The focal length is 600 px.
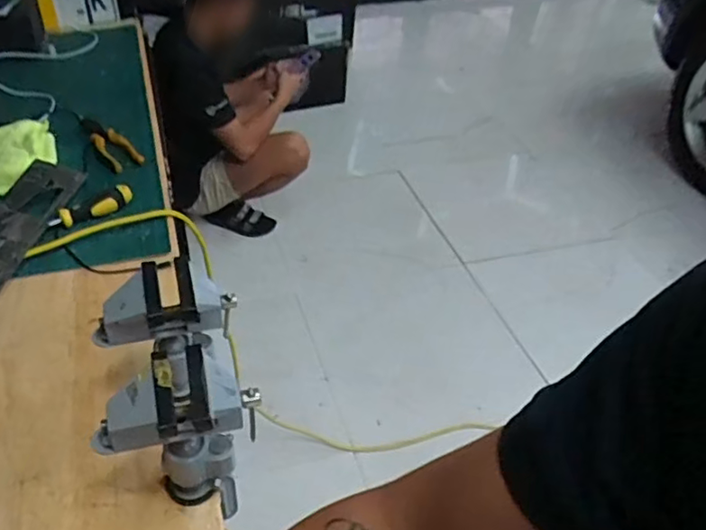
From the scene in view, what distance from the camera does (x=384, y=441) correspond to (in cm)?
166.2

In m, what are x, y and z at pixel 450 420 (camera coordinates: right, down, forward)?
(0.267, 0.436, 1.729)

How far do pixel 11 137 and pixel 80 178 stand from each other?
17.3 centimetres

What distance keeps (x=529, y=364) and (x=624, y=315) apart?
21.29 inches

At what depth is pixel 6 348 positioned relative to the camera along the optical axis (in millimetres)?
666

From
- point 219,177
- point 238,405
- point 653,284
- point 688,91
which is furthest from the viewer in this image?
point 688,91

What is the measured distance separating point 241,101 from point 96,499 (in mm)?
2008

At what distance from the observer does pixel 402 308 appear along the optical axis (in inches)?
75.58

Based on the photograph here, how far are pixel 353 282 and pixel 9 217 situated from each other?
1264mm

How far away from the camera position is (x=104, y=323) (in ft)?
1.80

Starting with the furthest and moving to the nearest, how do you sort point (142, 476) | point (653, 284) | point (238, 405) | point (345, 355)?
point (653, 284)
point (345, 355)
point (142, 476)
point (238, 405)

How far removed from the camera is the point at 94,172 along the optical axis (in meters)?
0.95

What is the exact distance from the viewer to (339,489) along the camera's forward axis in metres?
1.50

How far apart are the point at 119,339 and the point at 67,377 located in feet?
0.45

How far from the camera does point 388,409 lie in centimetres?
170.3

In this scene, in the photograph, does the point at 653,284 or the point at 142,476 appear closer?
the point at 142,476

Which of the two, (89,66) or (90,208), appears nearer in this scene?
(90,208)

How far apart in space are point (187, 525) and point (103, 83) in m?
0.98

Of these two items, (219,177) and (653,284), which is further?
(653,284)

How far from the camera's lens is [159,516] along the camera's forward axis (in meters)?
0.54

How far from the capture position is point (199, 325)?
58.2 centimetres

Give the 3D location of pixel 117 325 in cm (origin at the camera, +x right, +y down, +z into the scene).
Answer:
(-22.3, 5.7, 54.4)

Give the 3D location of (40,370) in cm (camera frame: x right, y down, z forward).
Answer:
(-35.8, 12.1, 64.7)
